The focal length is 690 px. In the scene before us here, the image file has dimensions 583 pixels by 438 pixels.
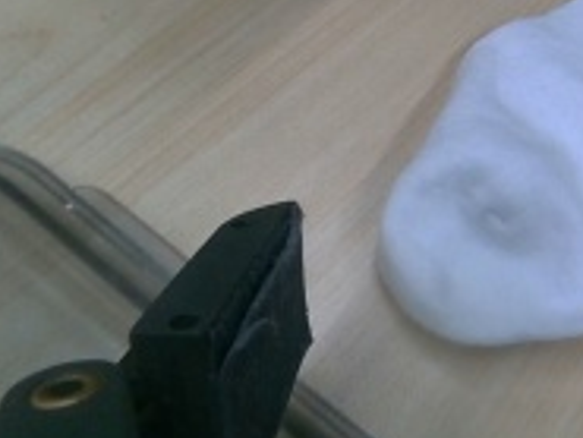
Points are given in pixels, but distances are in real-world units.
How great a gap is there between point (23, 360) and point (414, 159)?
82 mm

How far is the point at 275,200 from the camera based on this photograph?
15.1cm

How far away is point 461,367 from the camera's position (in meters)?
0.133

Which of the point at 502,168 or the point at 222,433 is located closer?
the point at 222,433

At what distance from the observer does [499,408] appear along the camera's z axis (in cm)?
12.9

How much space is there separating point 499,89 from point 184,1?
81mm

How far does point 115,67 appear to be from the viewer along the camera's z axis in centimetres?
16.6

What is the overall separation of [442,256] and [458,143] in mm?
27

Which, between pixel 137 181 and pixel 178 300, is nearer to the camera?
pixel 178 300

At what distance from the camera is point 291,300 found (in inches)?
3.70

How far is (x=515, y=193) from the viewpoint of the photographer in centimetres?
14.1

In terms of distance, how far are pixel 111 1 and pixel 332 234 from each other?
0.266 ft

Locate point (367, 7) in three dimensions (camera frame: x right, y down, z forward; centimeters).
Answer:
(2.0, -5.6, 18.0)

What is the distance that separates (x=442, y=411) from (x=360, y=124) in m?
0.069

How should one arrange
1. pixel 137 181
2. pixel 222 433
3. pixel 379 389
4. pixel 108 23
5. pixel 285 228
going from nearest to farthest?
pixel 222 433 < pixel 285 228 < pixel 379 389 < pixel 137 181 < pixel 108 23

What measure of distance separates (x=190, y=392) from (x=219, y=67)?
0.366 feet

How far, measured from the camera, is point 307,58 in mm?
170

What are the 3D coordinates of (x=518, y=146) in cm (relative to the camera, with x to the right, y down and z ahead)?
(5.1, -1.6, 14.7)

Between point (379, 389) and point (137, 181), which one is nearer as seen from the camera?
point (379, 389)

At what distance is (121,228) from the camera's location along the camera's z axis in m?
0.143

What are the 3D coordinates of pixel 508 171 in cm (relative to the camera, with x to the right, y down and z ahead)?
(4.7, -1.0, 14.2)

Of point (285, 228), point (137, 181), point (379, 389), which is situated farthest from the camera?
point (137, 181)

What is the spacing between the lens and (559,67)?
164mm
